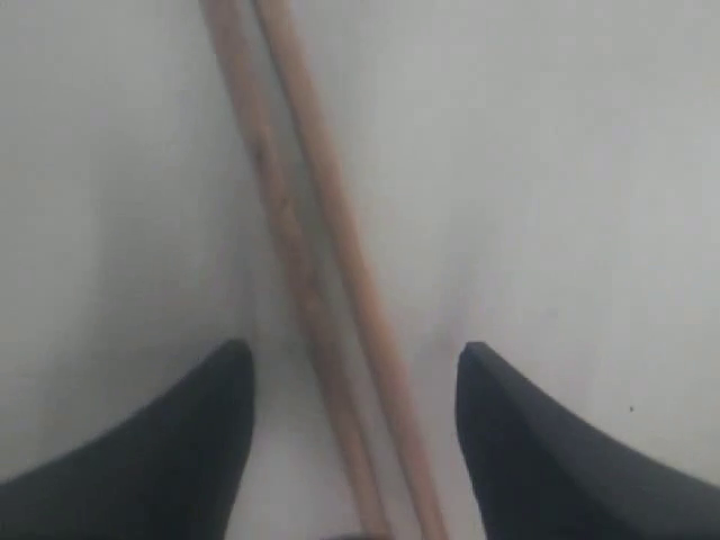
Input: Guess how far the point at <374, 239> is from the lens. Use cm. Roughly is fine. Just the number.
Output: 14
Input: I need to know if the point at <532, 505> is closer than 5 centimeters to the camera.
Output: no
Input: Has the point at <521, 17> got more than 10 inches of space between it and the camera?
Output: no
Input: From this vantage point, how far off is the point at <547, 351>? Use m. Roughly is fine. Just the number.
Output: 0.15
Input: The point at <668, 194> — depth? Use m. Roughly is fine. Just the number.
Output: 0.16
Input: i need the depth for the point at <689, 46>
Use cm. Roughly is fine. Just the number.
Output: 16
